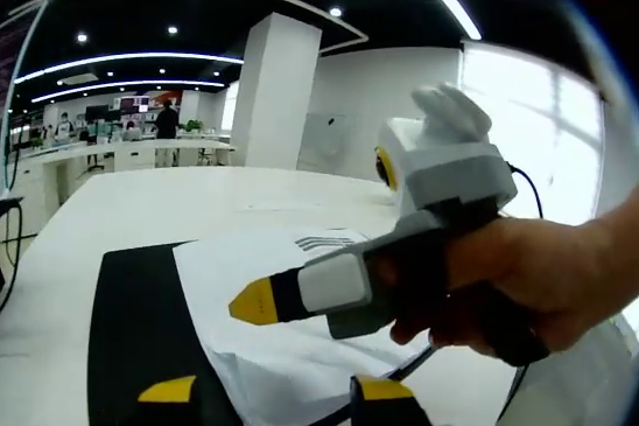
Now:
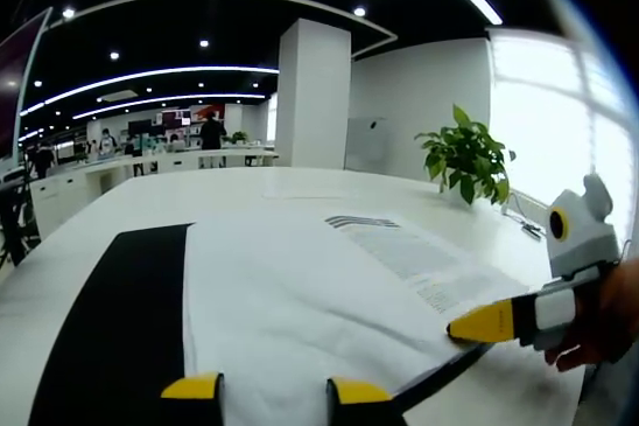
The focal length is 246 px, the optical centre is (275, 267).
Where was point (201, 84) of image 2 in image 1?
[162, 70]
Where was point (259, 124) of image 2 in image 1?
[214, 112]
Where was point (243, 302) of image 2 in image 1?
[247, 328]
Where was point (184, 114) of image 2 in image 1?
[143, 101]
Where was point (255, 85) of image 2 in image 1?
[216, 74]
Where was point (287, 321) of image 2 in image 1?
[284, 342]
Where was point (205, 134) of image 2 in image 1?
[161, 123]
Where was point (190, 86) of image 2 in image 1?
[151, 72]
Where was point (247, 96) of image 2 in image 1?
[207, 84]
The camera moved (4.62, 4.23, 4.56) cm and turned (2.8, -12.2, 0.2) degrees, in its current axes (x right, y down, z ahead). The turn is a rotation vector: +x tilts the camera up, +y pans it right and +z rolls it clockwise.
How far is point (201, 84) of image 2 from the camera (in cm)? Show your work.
Same point in image 1: (162, 70)
Lens distortion: too large to triangulate
Depth ≈ 491.6 cm
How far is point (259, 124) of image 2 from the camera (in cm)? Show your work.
Same point in image 1: (214, 112)
Lens distortion: too large to triangulate
Depth ≈ 619.7 cm
